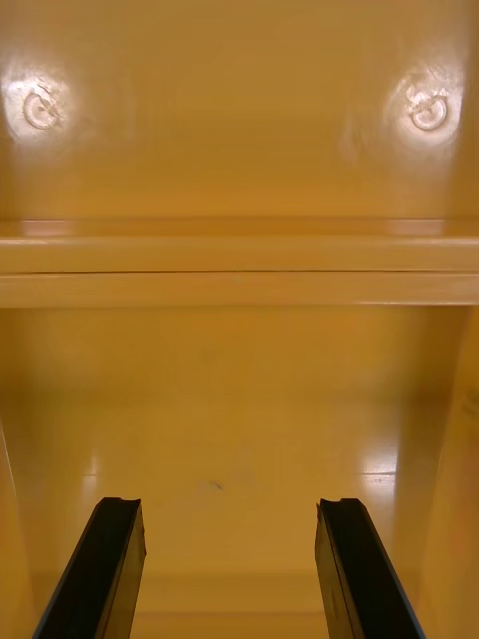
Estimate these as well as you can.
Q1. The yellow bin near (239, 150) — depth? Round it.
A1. About 22 cm

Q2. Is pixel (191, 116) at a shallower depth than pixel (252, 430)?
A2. Yes

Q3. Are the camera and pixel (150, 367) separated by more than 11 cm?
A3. Yes

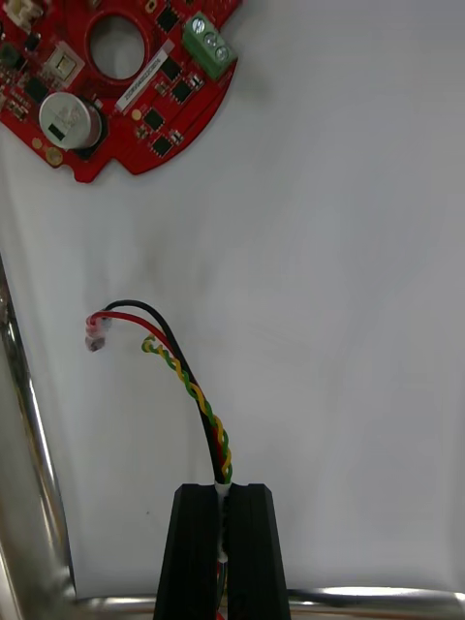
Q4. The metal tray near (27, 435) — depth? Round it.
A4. About 17 cm

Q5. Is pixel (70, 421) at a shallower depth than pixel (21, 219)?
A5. No

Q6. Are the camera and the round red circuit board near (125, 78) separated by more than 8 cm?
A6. Yes

